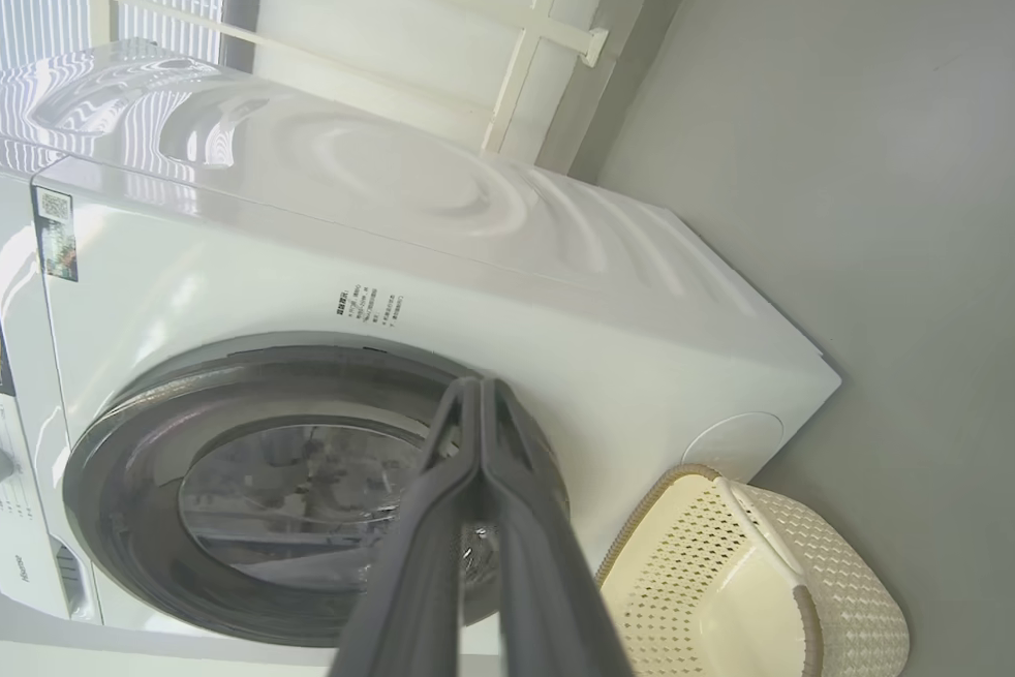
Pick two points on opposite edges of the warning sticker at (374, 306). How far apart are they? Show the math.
Actual size ≈ 4.6 cm
Edges: (338, 297), (400, 313)
Size in the image = √((400 - 338)² + (313 - 297)²) = 64 px
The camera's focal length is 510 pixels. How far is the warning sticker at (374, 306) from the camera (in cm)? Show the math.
Distance = focal length × actual size / size in the image = 510 × 4.6 / 64 = 36.7 cm
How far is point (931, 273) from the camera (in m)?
0.425
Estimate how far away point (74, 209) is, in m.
0.319
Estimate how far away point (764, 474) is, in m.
0.545
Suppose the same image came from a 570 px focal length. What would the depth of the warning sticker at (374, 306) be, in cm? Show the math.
Distance = focal length × actual size / size in the image = 570 × 4.6 / 64 = 41.0 cm
